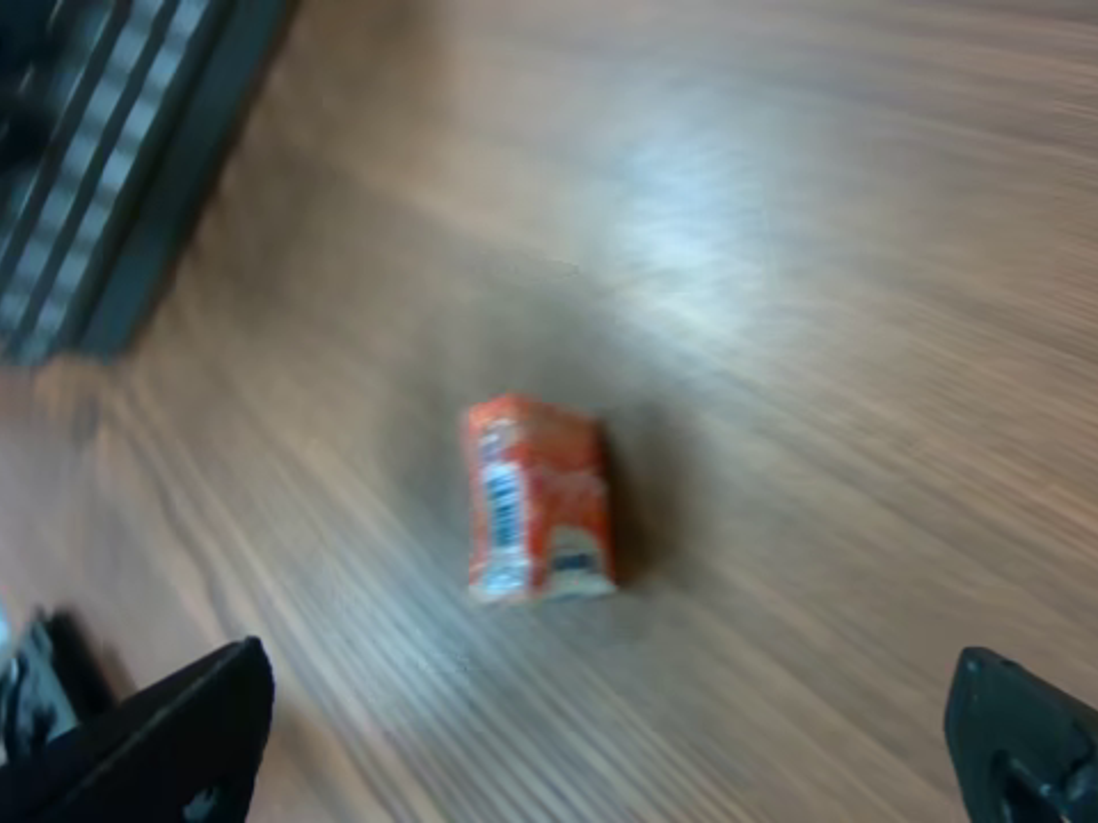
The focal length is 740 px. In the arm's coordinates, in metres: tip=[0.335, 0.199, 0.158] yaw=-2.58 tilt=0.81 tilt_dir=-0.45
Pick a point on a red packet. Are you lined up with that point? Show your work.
Red packet: at (540, 515)
Going straight down, the gripper lands at: (865, 624)
Offset right in the picture ~ -0.100 m
Offset up in the picture ~ 0.035 m
Picture right, in the arm's axes = (cos(yaw), sin(yaw)) = (cos(-2.58), sin(-2.58)) = (-0.846, -0.533)
Picture up, in the arm's axes = (-sin(yaw), cos(yaw)) = (0.533, -0.846)
Move = offset right * picture right + offset up * picture up = -0.100 * (-0.846, -0.533) + 0.035 * (0.533, -0.846) = (0.103, 0.024) m
Goal = tip + move = (0.335, 0.199) + (0.103, 0.024) = (0.438, 0.223) m
Distance to move = sqrt(0.103**2 + 0.024**2) = 0.106 m
Lined up (within 0.02 m)? 0.106 >= 0.02, so no
